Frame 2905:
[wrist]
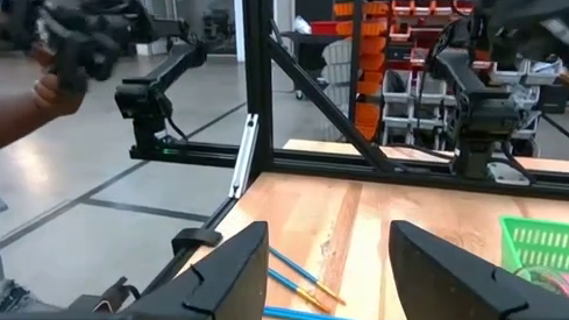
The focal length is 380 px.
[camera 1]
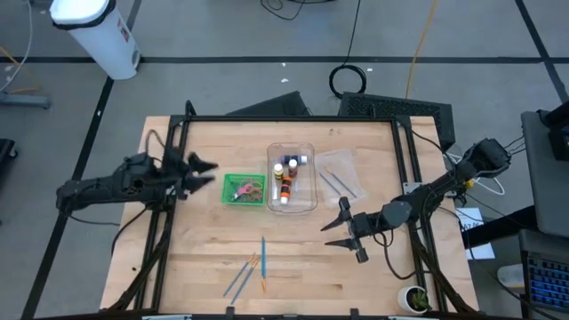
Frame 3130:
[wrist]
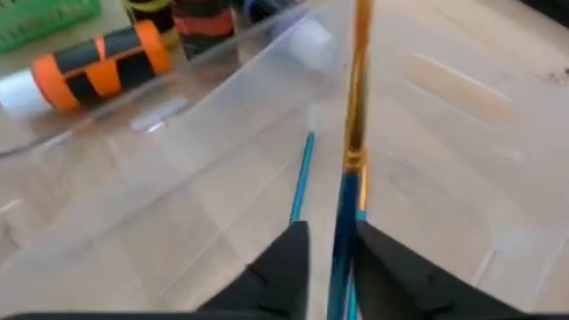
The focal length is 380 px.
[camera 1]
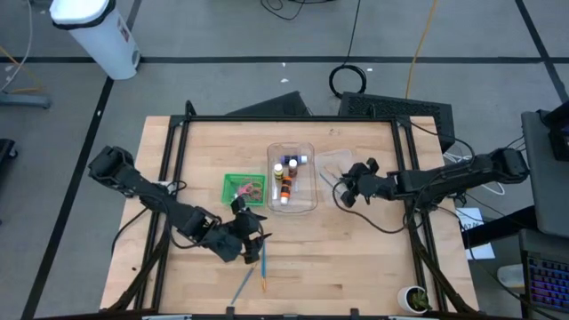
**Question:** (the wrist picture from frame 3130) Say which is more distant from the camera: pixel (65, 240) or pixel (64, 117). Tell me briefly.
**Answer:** Pixel (64, 117), I'd say.

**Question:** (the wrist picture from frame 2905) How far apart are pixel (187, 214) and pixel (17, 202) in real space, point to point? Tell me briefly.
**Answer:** About 3.7 feet.

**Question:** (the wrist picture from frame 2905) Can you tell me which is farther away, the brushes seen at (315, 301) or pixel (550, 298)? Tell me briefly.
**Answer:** Farther: the brushes seen at (315, 301)

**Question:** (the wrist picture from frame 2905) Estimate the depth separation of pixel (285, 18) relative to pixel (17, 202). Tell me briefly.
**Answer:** About 4.8 feet.

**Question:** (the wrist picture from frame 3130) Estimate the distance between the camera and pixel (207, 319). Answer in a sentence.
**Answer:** The camera is 0.1 feet from pixel (207, 319).

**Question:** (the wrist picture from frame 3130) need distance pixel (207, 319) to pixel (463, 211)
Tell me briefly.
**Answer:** approx 0.7 feet

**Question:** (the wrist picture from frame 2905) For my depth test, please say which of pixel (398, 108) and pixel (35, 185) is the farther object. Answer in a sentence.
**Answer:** Pixel (35, 185) is deeper.

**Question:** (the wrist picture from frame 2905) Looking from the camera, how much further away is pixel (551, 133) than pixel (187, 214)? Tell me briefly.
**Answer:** 4.1 feet.

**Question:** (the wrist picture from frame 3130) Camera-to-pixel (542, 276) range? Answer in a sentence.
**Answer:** Pixel (542, 276) sits about 0.6 feet away.

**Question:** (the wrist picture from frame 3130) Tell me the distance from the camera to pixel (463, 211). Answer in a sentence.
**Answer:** It's roughly 0.7 feet from the lens.

